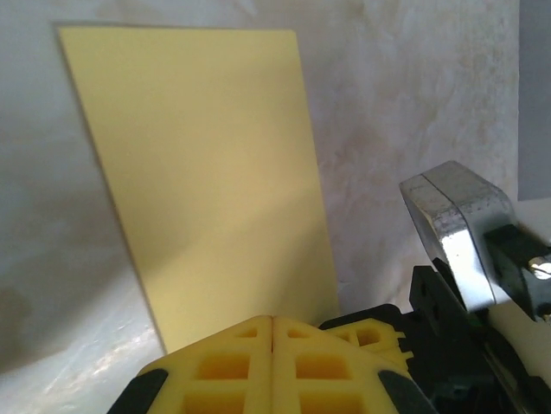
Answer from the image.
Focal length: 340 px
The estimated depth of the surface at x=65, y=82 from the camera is 9.2cm.
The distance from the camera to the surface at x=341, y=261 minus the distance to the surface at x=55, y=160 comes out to 10.0cm.
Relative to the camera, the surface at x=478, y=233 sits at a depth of 10.2cm.
